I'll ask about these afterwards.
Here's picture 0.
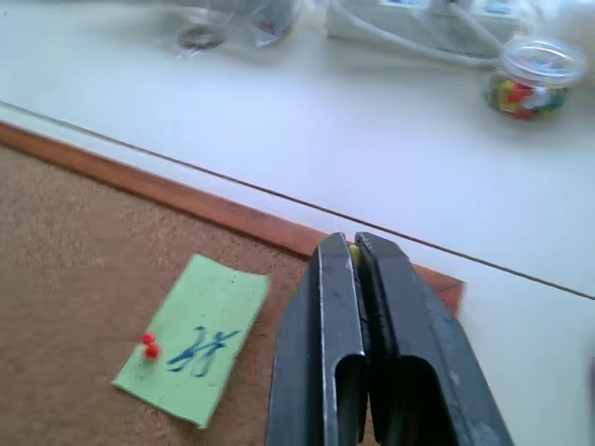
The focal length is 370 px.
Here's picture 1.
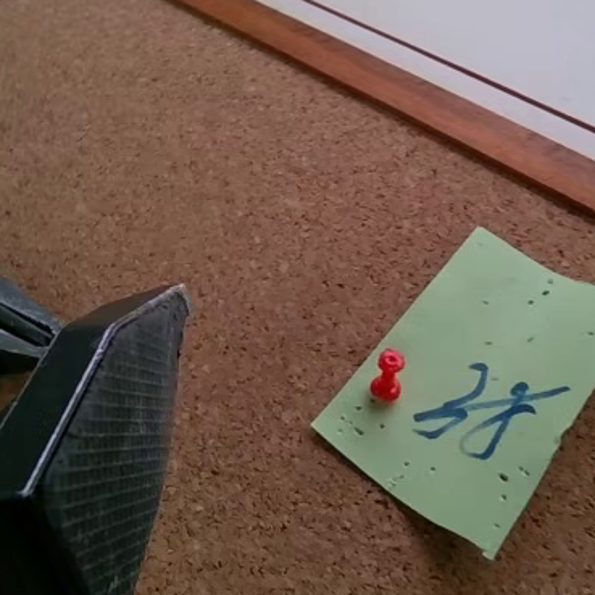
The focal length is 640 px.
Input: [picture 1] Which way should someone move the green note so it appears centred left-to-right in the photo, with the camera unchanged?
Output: Left.
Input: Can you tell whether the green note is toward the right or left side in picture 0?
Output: Left.
